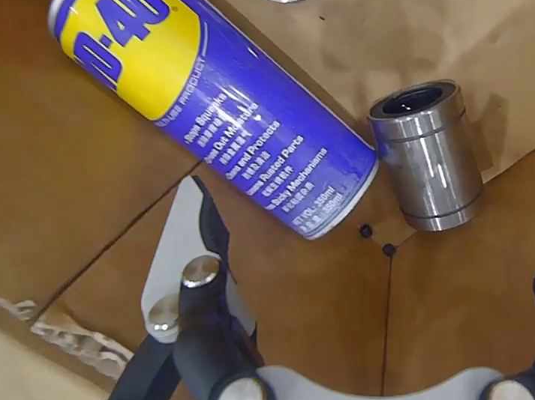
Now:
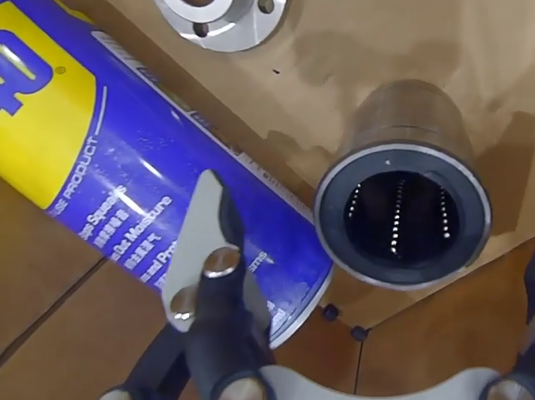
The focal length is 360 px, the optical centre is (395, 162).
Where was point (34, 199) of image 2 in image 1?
[147, 112]
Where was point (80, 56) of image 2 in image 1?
[186, 0]
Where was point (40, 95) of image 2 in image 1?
[162, 26]
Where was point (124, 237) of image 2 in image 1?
[219, 140]
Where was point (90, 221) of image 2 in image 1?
[196, 122]
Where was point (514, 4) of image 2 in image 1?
out of view
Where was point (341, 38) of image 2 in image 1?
out of view
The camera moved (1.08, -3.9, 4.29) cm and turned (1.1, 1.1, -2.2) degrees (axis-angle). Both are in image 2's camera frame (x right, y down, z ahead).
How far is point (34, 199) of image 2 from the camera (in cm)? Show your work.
In image 1: (147, 112)
Lens distortion: too large to triangulate
Depth ≈ 11.8 cm
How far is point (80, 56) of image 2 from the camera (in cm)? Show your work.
In image 1: (186, 0)
Lens distortion: too large to triangulate
Depth ≈ 11.6 cm
